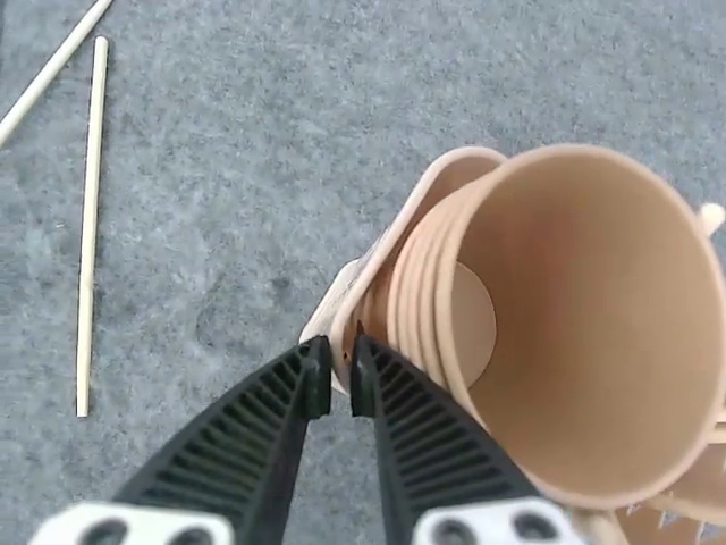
Is point (116, 65) nearer to the camera than point (273, 397), or the other way round?
A) point (273, 397)
B) point (116, 65)
Answer: A
how far away is point (287, 220) from the camera in this shot
A) 148 mm
B) 79 mm
C) 278 mm
D) 42 mm
Answer: C
Give an estimate of the distance between point (197, 341) and point (273, 397).
A) 164 mm
B) 95 mm
C) 283 mm
Answer: A
Guess how far point (91, 191) is from the lens.
A) 256 mm
B) 122 mm
C) 540 mm
Answer: A
i need the depth for point (429, 475)
A) 44 mm
B) 89 mm
C) 22 mm
D) 11 mm
Answer: B
From this vantage point, how far off is point (197, 341)?
A) 259 mm
B) 399 mm
C) 168 mm
D) 109 mm
Answer: A
